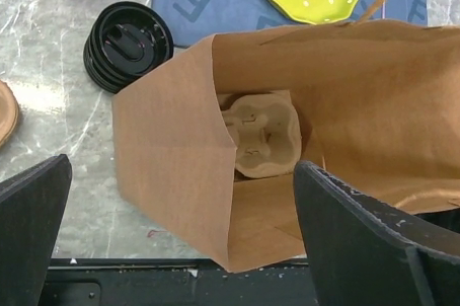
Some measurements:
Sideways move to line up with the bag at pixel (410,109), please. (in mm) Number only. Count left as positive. -212
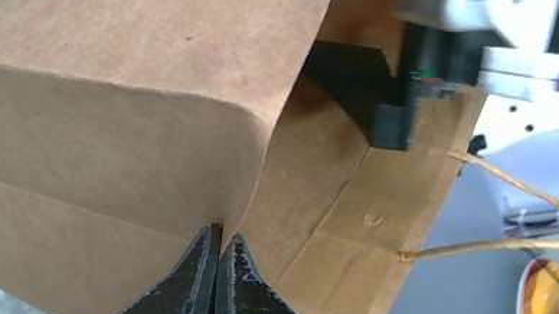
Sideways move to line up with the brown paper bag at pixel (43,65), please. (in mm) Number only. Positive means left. 44
